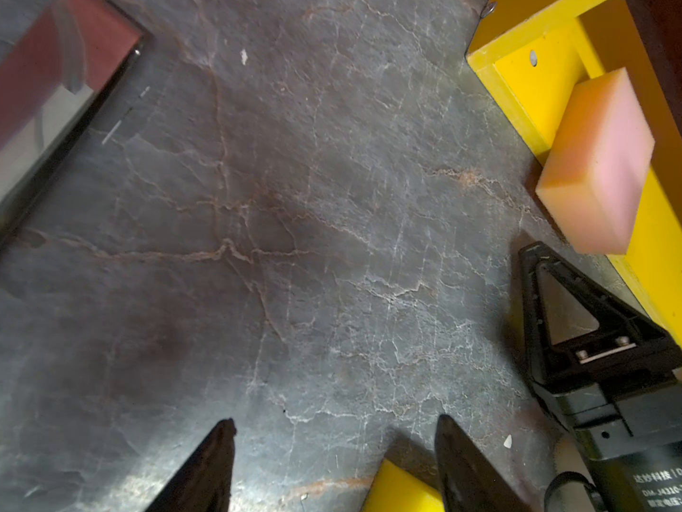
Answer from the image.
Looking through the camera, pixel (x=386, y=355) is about 16.8 cm away.
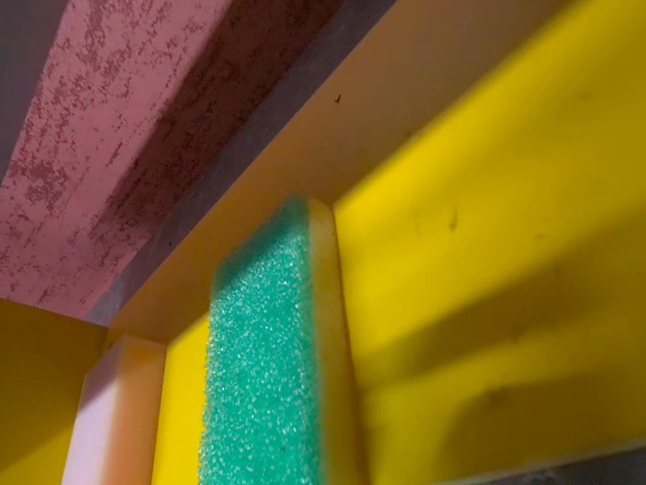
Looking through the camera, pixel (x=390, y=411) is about 12.6 cm away.
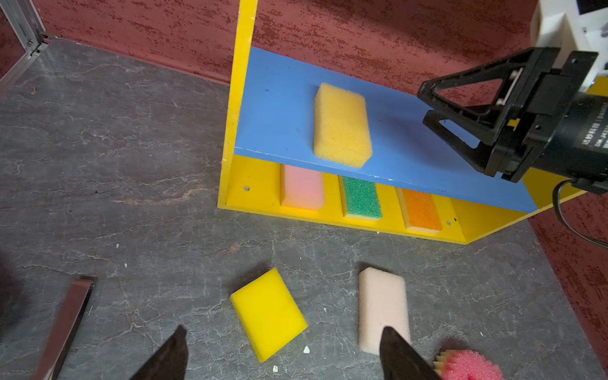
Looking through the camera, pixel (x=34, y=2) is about 43.4 cm away.
